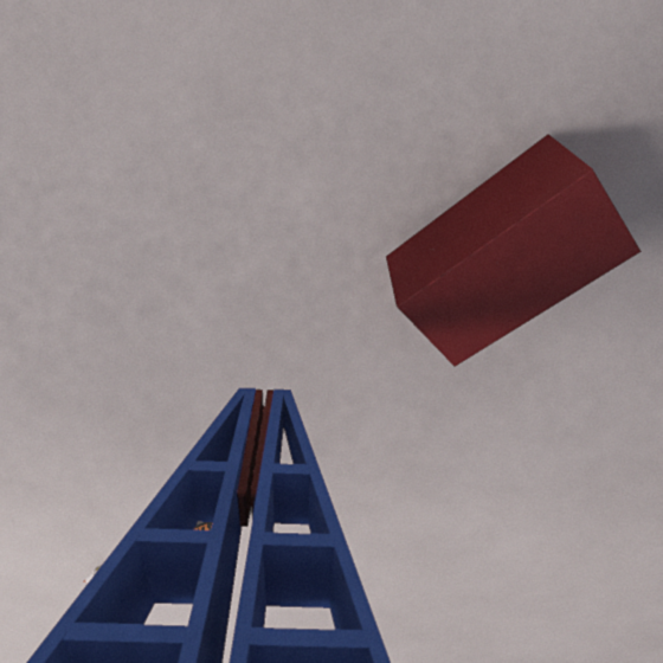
How far off is the block near (509,251) from pixel (660,304)? Tell me briefly.
=> The straight-line distance between pixel (660,304) and the block near (509,251) is 7.9 cm.
If I drew a straight line from pixel (484,26) to pixel (105,354), how long would it be? Tell me briefly.
=> The estimated distance from pixel (105,354) to pixel (484,26) is 15.1 cm.
What's the distance between pixel (532,219) and pixel (467,33)? Tell me briefly.
=> The distance separating pixel (532,219) and pixel (467,33) is roughly 4.8 cm.
